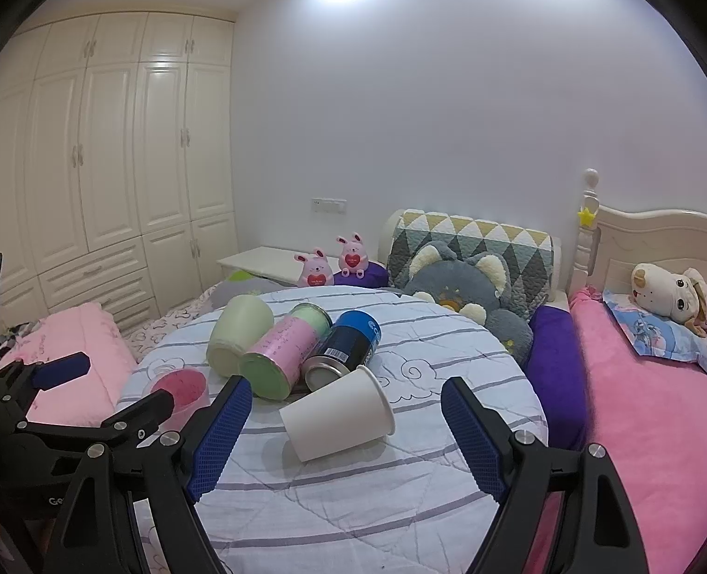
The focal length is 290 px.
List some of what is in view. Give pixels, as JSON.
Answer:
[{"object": "pink bed", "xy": [652, 428]}]

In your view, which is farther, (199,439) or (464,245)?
(464,245)

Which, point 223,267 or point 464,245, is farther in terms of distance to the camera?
point 223,267

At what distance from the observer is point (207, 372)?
13.07 inches

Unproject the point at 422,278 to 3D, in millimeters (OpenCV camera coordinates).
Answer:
(242, -31, 992)

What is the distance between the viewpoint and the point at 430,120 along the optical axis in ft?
3.59

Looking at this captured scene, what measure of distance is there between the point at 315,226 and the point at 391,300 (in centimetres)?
121.6

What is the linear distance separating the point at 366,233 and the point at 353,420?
132.6 cm

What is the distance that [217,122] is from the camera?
170.8 cm

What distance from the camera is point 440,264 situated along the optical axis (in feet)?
3.20

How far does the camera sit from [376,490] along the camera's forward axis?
19.0cm

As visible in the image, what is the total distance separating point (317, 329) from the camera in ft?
1.16

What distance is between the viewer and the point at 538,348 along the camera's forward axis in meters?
0.63

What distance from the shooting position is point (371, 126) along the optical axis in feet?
4.12

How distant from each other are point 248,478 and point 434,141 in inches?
51.70

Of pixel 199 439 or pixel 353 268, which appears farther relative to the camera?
pixel 353 268

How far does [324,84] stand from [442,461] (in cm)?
169.8

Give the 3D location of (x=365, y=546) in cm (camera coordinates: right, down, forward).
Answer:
(1.1, 18.3, 14.0)
